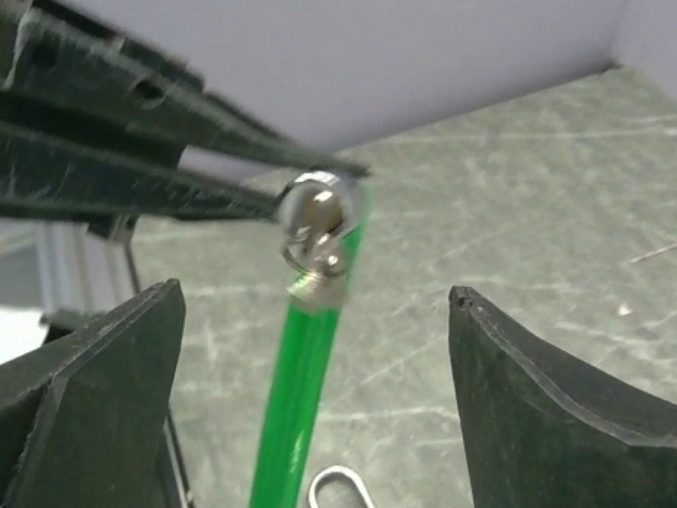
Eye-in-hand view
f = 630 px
pixel (216, 261) distance from lens: 27 inches
camera range to pixel (0, 93): 7 inches
nearer to lens (pixel (577, 3) / pixel (236, 355)): Pixel (236, 355)
depth of pixel (194, 462): 21 inches
